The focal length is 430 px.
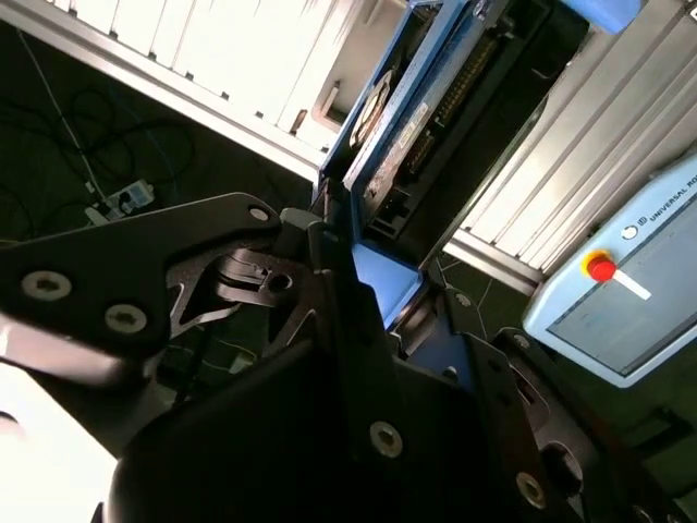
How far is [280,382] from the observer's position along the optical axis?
0.241 feet

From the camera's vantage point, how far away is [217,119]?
46.1 cm

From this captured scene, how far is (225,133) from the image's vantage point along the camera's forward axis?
46.7 cm

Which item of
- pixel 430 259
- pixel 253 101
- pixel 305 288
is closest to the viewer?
pixel 305 288

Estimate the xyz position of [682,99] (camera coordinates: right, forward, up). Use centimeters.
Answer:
(36.1, 45.9, 17.2)

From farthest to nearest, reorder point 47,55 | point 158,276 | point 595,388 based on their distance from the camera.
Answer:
point 595,388 > point 47,55 > point 158,276

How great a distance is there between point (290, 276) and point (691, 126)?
55.8 cm

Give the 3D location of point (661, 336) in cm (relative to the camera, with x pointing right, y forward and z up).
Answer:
(41.9, 56.7, -10.2)

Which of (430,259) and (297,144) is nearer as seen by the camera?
(430,259)

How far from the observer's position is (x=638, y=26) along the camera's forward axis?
423 millimetres

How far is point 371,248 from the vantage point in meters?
0.13

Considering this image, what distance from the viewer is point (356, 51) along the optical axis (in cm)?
42.6

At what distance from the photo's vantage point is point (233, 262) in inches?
4.02

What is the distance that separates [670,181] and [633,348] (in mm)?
237

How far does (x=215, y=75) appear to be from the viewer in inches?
17.38

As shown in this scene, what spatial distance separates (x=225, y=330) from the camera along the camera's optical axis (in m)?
1.59

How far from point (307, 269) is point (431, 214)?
0.147ft

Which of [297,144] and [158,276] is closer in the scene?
[158,276]

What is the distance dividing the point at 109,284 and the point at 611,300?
0.60 metres

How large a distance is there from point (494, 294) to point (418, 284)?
1614 mm

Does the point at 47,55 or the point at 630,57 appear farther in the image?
the point at 47,55

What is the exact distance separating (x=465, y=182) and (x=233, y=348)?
1.62 meters

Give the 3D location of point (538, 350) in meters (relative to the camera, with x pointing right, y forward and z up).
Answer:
(0.054, 0.121, -0.026)
